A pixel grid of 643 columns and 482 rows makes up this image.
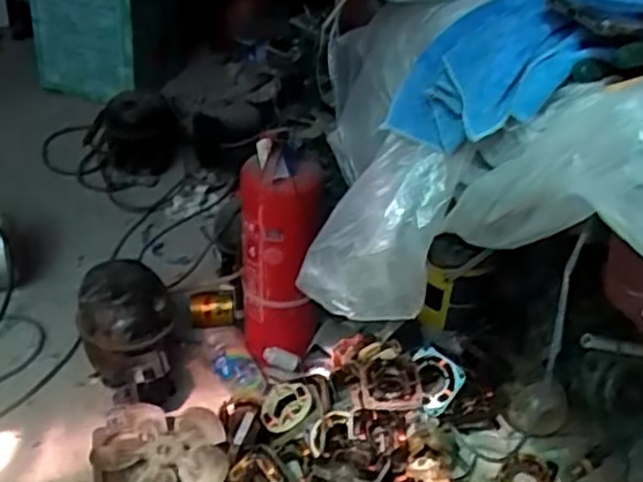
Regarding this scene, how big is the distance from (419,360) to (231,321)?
1.257 ft

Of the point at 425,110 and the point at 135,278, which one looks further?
the point at 135,278

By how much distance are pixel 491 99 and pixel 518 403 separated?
649 millimetres

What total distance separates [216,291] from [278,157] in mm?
371

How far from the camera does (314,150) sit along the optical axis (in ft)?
5.046

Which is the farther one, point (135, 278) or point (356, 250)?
point (135, 278)

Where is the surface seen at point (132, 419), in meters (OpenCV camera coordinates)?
(-0.268, 0.253, 1.012)

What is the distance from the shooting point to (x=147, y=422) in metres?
1.013

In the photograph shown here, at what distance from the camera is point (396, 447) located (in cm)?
95.8

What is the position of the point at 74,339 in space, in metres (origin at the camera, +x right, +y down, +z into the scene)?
(-0.423, 0.169, 1.227)

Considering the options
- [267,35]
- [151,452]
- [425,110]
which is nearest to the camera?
[425,110]

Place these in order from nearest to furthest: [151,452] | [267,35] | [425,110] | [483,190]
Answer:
[483,190] → [425,110] → [151,452] → [267,35]

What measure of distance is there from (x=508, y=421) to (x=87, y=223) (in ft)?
3.198

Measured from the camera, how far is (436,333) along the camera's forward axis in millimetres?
1263

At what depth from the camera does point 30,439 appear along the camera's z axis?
1.060m

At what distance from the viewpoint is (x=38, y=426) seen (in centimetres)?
108.0

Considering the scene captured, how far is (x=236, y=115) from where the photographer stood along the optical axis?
1.650 metres

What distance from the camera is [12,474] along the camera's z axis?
1017 millimetres

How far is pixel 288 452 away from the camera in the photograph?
1006 mm

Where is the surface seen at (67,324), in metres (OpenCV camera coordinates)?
(-0.446, 0.147, 1.258)

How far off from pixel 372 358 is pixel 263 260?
0.747 feet

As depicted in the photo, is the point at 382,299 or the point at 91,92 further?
the point at 91,92

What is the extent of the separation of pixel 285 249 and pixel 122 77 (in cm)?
111.1
